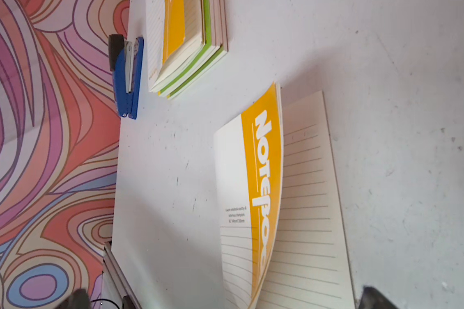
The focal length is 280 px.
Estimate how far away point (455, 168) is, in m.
0.141
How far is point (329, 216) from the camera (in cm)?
19.8
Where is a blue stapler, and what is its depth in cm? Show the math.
Pixel: (125, 52)
Edge pixels: (119, 114), (126, 41)
Span in pixels = √((126 − 119)² + (114 − 41)²) = 73 px
Real span ≈ 13.7 cm
Distance from the camera = focal length × real span / span in pixels = 280 × 13.7 / 73 = 52.5 cm
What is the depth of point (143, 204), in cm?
50.3
